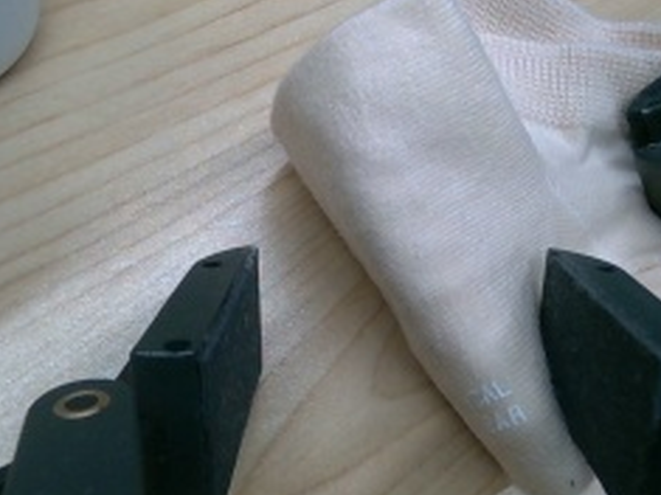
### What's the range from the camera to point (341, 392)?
108 mm

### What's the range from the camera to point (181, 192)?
124 mm

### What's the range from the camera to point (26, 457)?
56 mm

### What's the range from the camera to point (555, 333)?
86 mm

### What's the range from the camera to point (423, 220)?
88 mm

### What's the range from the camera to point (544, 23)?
119 mm

